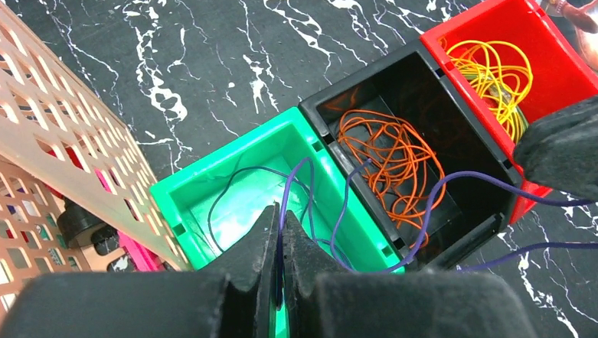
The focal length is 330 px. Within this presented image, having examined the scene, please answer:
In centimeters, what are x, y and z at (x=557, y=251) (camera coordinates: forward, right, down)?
(33.8, 25.9, 8.3)

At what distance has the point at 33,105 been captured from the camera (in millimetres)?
117

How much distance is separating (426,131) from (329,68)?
116 mm

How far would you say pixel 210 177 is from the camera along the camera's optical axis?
24.3cm

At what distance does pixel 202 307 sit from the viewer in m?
0.032

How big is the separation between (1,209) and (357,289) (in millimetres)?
253

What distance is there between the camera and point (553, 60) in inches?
12.06

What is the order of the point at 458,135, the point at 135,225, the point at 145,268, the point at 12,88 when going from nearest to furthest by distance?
the point at 12,88
the point at 135,225
the point at 145,268
the point at 458,135

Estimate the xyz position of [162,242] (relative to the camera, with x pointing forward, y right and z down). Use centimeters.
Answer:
(18.5, -7.8, 4.2)

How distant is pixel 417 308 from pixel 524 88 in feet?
1.149

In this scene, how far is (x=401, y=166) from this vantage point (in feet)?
1.081

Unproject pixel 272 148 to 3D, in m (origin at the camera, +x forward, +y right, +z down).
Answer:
(0.275, -0.022, -0.017)

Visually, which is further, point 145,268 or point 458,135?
point 458,135

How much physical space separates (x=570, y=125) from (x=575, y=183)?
1.5 cm

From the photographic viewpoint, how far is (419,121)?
0.314 metres

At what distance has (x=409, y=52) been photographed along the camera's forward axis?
0.891ft

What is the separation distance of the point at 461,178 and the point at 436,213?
4.2 centimetres

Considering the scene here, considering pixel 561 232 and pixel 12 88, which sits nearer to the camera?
pixel 12 88

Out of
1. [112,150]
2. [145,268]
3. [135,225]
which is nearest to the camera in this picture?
[135,225]

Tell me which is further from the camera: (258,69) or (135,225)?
(258,69)

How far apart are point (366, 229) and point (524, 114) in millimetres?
246

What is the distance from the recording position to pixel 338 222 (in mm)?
264

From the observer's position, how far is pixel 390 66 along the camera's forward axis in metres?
0.271
